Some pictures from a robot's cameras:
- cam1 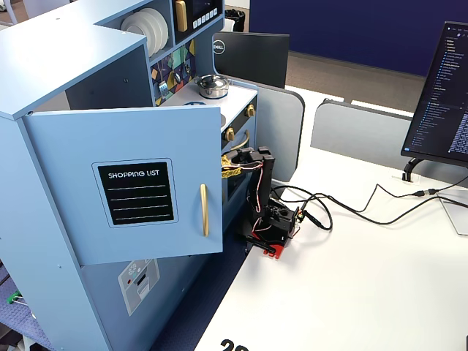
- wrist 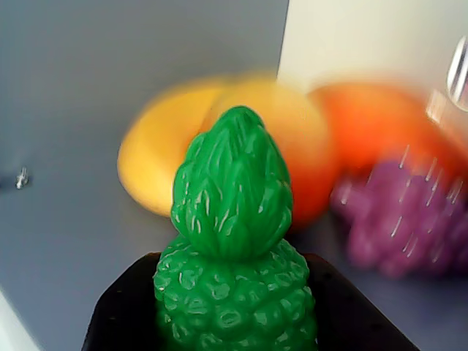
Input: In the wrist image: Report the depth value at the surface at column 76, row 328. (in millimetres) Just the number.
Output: 171
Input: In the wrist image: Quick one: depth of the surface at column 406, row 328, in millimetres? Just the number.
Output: 186
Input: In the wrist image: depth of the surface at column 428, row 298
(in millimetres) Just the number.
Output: 199
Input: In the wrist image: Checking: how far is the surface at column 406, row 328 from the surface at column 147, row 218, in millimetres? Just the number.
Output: 125
